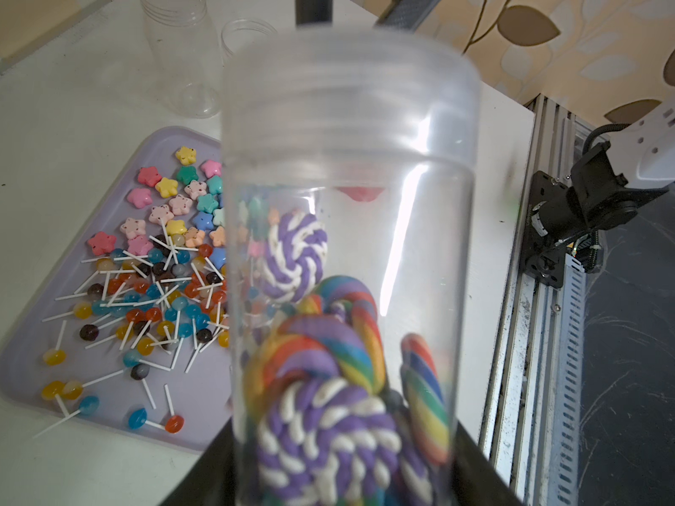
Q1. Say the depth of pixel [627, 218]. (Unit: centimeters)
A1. Roughly 35.2 cm.

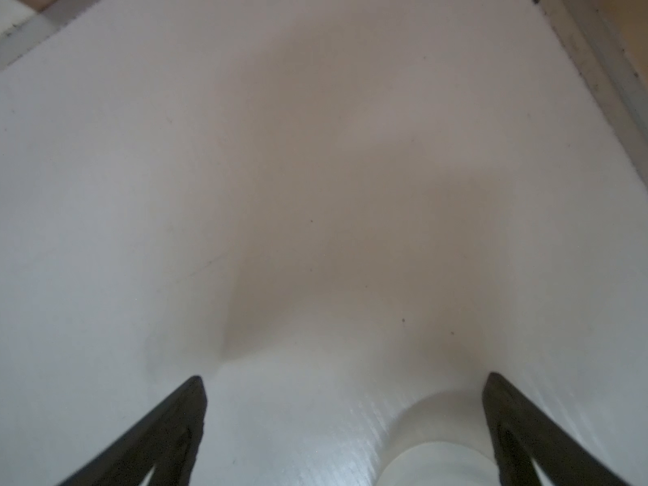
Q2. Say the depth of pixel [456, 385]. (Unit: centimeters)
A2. Roughly 9.9 cm.

